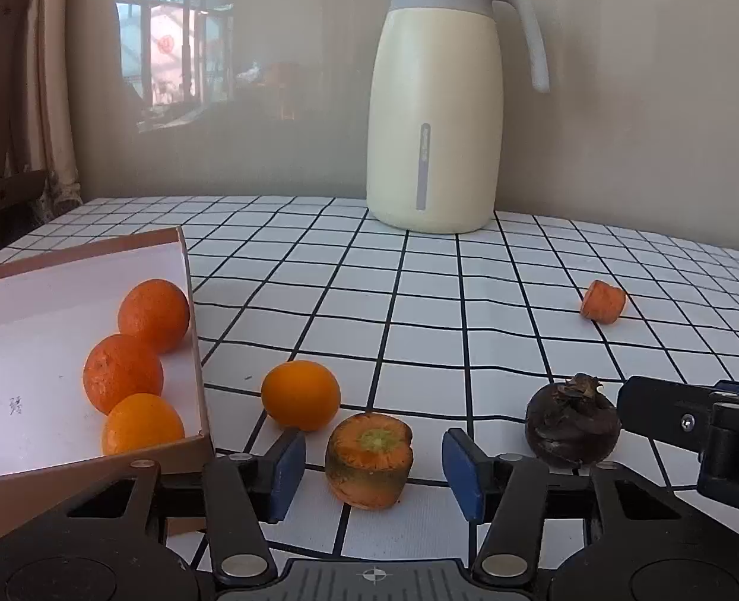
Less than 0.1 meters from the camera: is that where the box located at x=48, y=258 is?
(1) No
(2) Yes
1
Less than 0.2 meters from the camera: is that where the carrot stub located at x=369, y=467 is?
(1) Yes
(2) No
1
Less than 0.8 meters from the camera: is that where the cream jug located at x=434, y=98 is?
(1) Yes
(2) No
1
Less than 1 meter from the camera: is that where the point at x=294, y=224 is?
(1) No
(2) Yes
2
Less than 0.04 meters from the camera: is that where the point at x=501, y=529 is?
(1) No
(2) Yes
1
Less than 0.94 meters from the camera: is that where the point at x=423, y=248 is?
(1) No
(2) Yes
2
